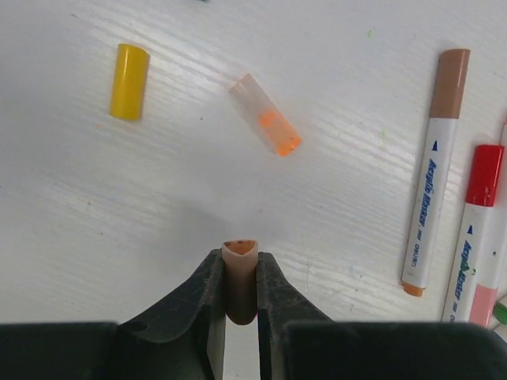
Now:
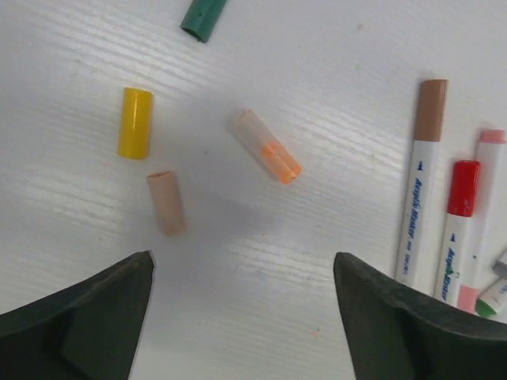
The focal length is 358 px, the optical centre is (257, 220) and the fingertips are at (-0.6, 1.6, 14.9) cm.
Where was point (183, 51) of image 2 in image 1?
[181, 9]
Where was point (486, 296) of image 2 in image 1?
out of view
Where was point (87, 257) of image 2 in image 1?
[76, 222]
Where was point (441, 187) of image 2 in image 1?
[459, 172]
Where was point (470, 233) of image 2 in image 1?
[491, 226]
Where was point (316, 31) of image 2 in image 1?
out of view
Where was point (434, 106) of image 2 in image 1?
[454, 79]
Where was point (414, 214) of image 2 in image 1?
[426, 200]
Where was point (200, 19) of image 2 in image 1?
out of view
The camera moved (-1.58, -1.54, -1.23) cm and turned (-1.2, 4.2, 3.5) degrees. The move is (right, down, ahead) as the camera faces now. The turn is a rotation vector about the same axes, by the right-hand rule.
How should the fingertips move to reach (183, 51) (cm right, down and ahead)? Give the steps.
Match in image 1: (181, 9)
Lens distortion: small
Corrected for the turn = (181, 9) rotated by (1.2, -4.2, -3.5) degrees = (138, 0)
Disparity in y = 0 − 51 = -51 px
Pixels from centre = 0 − 220 = -220 px
Depth = (focal length × move down − pixels from centre × move ahead) ÷ disparity = (358 × (-1.54) − (-220) × (-1.23)) ÷ (-51) = (-551.32 − 270.6) ÷ (-51) = -821.92 ÷ (-51) = 16.1 cm
Right of the camera = (x − centre x) × depth ÷ focal length = (183 − 257) × 16.1 ÷ 358 = -3.3 cm
Down from the camera = (y − centre y) × depth ÷ focal length = (51 − 220) × 16.1 ÷ 358 = -7.6 cm
Offset = (right, down, depth) − fingertips = (-3.3, -7.6, 16.1) − (-0.6, 1.6, 14.9) = (-2.7, -9.2, 1.2) cm
Would closing now pinch that exact spot? no
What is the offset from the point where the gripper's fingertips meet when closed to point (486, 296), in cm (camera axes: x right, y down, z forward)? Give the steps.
Match in image 1: out of view, so can't triangulate
Depth ≈ 22.5 cm
Right of the camera ≈ 14.6 cm
Down from the camera ≈ 4.9 cm
Offset = (right, down, depth) − fingertips = (14.6, 4.9, 22.5) − (-0.6, 1.6, 14.9) = (15.2, 3.3, 7.6) cm
Would closing now pinch that exact spot? no
